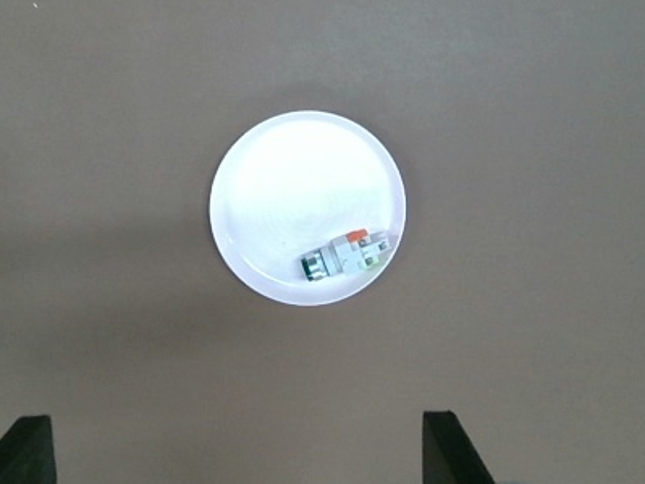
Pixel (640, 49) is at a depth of 59 centimeters.
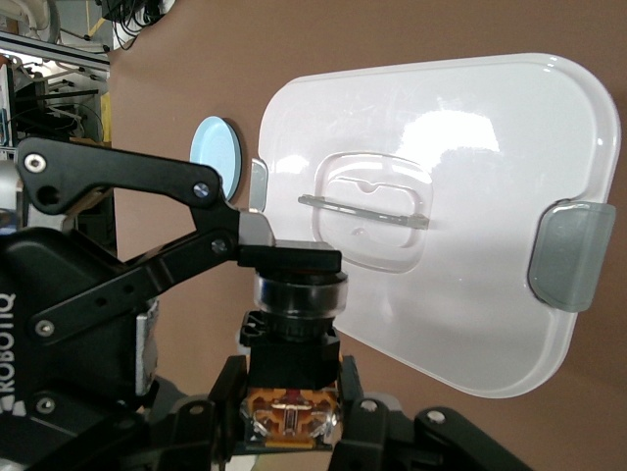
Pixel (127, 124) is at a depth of 114 centimeters.
